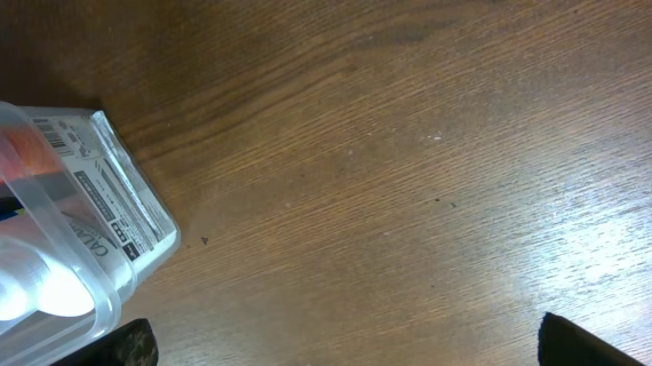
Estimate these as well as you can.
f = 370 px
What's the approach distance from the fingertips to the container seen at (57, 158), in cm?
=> 10.9 cm along the approach axis.
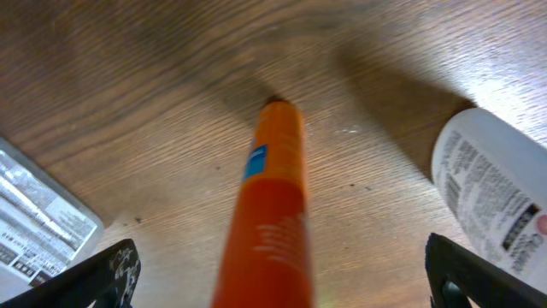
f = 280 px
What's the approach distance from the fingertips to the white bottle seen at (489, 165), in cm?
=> 3.7 cm along the approach axis.
